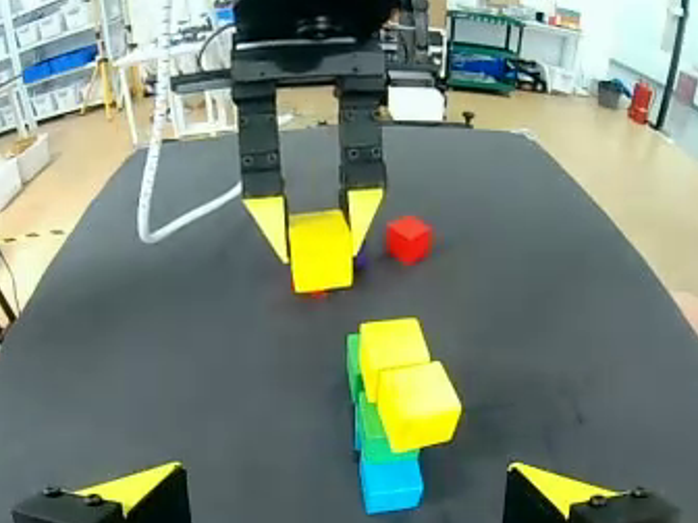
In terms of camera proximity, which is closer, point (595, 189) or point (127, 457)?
point (127, 457)

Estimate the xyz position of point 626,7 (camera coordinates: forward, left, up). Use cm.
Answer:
(353.0, -296.5, 294.5)

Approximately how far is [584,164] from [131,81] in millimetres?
3908

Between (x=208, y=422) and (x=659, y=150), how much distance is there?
401.3 centimetres

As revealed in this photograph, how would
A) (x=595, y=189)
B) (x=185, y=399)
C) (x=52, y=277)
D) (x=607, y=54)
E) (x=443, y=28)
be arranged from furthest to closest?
1. (x=607, y=54)
2. (x=443, y=28)
3. (x=595, y=189)
4. (x=52, y=277)
5. (x=185, y=399)

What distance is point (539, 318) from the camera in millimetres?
349

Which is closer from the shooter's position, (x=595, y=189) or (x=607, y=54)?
(x=595, y=189)

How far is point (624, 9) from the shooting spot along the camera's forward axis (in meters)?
3.562

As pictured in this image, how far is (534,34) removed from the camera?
3.787m

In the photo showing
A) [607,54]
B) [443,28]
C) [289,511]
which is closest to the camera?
[289,511]

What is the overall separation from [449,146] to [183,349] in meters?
0.484

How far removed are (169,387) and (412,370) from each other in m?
0.194

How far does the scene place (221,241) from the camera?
44.4 cm

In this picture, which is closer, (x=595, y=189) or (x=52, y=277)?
(x=52, y=277)

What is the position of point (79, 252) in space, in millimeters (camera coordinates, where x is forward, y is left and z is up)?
(443, 312, 20)

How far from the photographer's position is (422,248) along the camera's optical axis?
1.349ft

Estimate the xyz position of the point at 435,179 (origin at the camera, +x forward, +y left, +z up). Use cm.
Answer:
(54.6, -10.8, 10.6)

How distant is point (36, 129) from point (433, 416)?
4891 mm

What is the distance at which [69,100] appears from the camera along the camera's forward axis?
12.015ft

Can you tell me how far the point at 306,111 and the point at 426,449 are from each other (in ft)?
10.635

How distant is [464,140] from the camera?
2.174 ft

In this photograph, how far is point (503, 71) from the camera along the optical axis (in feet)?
11.915

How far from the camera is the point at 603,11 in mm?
3595
